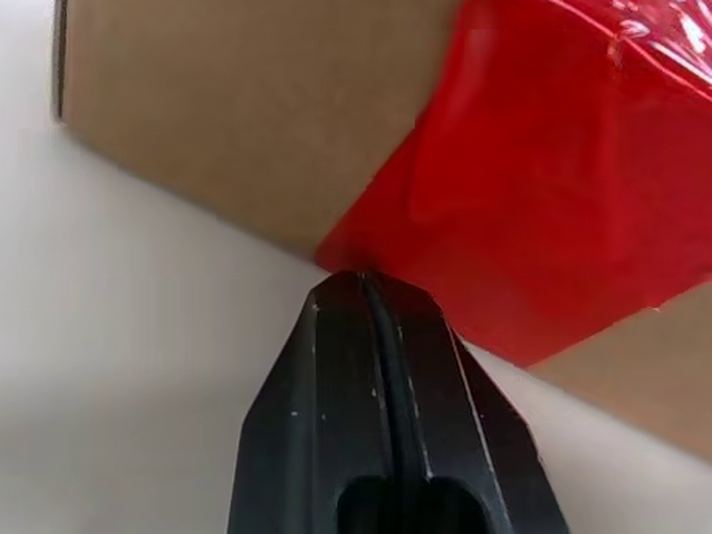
The distance from the camera to pixel (130, 47) is 3.0 inches.
The distance separating pixel (539, 242) and pixel (527, 174) is roughly 0.5 inches.
From the viewpoint of this photo, pixel (527, 174) is 2.9 inches away.
The scene depth at pixel (539, 242) is 3.2 inches.
Measured point to point, pixel (70, 321) and pixel (410, 76) are 2.2 inches apart.
The camera is separated from pixel (410, 76) by 2.7 inches.
Pixel (567, 78) appears at a camera distance of 2.5 inches.
